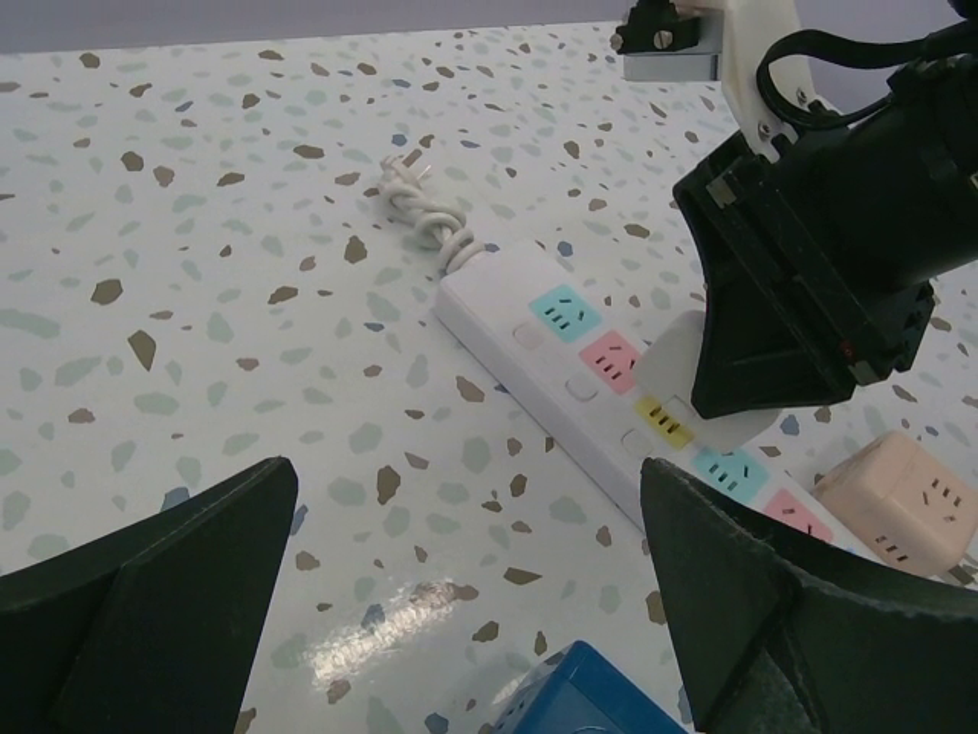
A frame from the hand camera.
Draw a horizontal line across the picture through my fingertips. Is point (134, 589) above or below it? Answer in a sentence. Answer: In the picture, point (134, 589) is below the fingertips.
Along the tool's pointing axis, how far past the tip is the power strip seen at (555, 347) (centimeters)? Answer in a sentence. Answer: Along the tool axis, the power strip seen at (555, 347) sits beyond the tool tip by 15.2 cm.
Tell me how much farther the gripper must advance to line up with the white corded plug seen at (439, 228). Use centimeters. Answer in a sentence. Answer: The remaining forward travel before the fingers are even with the white corded plug seen at (439, 228) is 24.4 cm.
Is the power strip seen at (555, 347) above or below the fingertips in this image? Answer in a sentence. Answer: The power strip seen at (555, 347) appears above the fingertips in the image.
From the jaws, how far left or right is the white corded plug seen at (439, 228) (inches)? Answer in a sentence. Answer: The left/right gap between the gripper fingers and the white corded plug seen at (439, 228) measures 1.1 in left.
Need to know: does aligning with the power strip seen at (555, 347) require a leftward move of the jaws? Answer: No
